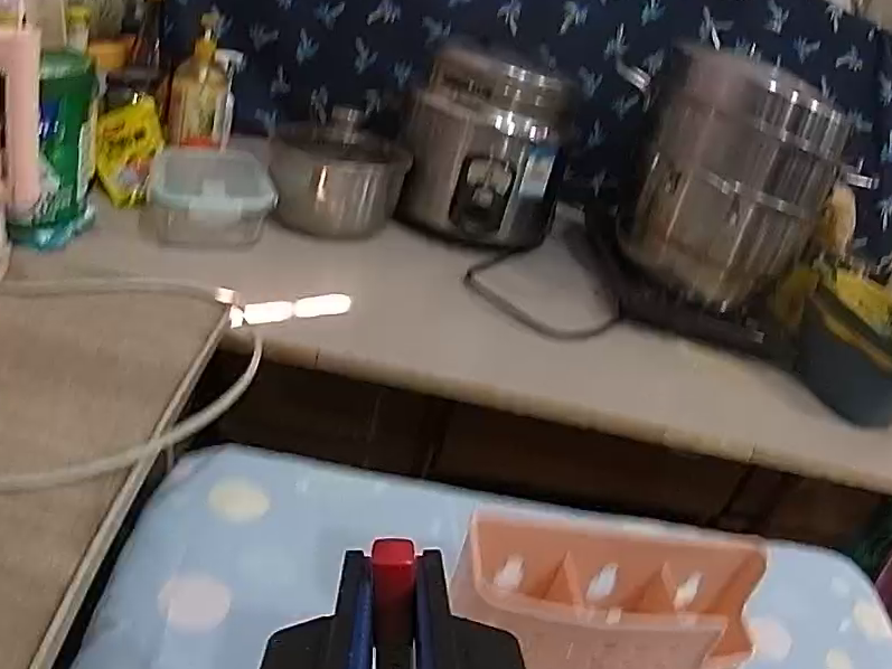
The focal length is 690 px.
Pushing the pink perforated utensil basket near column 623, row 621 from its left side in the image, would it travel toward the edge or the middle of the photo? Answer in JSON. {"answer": "the edge"}
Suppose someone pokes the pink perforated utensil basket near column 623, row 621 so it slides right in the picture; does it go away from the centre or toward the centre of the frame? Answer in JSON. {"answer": "away from the centre"}
